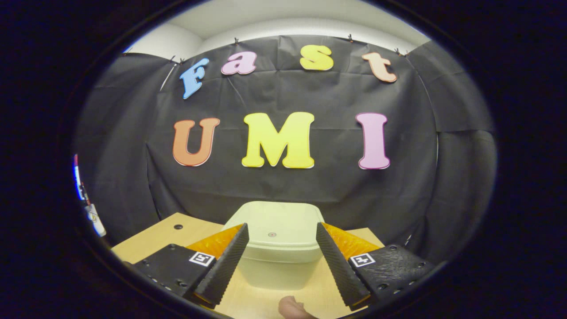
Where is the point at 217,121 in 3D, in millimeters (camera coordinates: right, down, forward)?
(-362, -263, 666)

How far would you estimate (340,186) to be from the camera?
0.618m

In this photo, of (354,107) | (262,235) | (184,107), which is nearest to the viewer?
(262,235)

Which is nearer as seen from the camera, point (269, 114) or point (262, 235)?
point (262, 235)

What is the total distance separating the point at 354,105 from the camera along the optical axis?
57.9cm

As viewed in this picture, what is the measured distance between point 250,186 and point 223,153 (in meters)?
0.232

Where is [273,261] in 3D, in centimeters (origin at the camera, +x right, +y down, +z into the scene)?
(-2.2, 20.1, 19.7)

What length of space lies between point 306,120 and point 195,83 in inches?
30.25

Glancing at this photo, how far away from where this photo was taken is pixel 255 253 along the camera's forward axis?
0.636 feet

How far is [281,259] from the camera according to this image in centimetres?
19.4

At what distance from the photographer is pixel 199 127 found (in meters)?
0.659

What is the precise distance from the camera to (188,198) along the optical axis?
667 millimetres

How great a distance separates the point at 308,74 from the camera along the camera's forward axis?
0.610 meters

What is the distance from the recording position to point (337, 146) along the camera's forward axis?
614mm

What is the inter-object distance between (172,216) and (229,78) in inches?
40.70

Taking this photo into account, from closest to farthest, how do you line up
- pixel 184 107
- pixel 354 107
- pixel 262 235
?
1. pixel 262 235
2. pixel 354 107
3. pixel 184 107

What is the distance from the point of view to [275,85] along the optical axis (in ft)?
2.113

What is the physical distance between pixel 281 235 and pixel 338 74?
32.86 inches

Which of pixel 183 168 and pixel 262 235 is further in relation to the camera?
pixel 183 168

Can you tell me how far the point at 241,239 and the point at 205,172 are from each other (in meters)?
0.660

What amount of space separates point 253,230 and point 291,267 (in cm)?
11.5

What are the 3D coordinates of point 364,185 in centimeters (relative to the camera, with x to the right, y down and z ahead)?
(38.4, 11.8, 59.6)
